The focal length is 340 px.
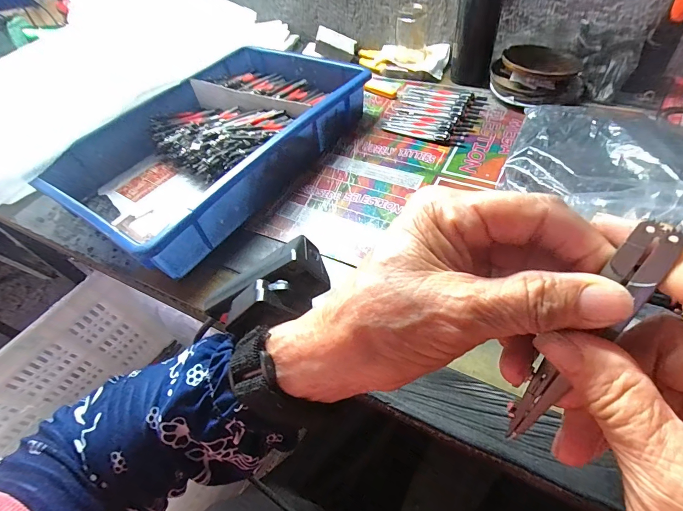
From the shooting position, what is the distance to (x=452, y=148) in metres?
0.50

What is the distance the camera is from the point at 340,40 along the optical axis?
2.178 feet

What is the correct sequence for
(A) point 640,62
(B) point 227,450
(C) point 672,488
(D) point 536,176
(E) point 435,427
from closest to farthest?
(C) point 672,488 → (B) point 227,450 → (E) point 435,427 → (D) point 536,176 → (A) point 640,62

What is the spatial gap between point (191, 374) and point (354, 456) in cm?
29.2

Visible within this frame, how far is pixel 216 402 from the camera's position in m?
0.16

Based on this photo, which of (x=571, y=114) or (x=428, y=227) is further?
(x=571, y=114)

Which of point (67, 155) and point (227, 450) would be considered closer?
point (227, 450)

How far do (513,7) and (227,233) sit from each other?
57.5cm

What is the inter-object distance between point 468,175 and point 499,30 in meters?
0.31

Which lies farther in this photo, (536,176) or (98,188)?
(98,188)

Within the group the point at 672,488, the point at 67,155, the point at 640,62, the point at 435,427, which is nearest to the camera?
the point at 672,488

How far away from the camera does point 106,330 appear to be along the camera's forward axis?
631mm

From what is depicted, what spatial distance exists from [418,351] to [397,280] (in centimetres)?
2.6

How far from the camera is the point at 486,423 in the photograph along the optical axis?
26.7cm

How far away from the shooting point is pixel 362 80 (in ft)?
1.70

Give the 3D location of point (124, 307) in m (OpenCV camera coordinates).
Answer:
(-0.409, 0.098, 0.644)

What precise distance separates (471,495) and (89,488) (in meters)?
0.42

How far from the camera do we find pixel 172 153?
52.3 cm

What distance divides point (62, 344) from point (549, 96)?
0.88 meters

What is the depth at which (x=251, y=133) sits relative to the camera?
0.43 metres

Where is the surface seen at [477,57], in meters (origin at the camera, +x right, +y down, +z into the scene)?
(0.227, -0.329, 0.567)

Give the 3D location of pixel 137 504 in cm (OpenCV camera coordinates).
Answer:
(-12.2, 14.9, 20.5)

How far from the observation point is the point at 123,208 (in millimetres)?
481
